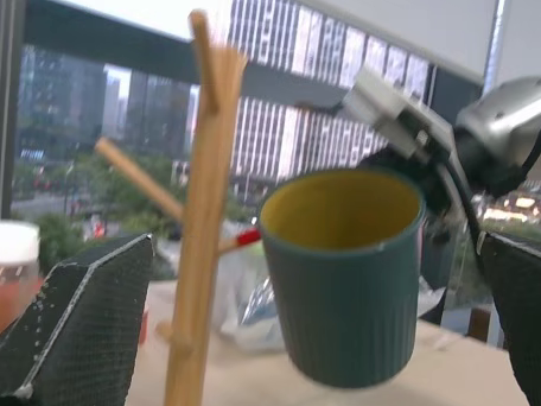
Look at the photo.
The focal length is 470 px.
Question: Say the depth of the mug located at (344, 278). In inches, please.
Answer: 7.8 in

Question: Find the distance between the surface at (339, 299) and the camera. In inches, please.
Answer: 8.0 in

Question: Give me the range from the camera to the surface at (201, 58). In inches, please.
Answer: 9.3 in

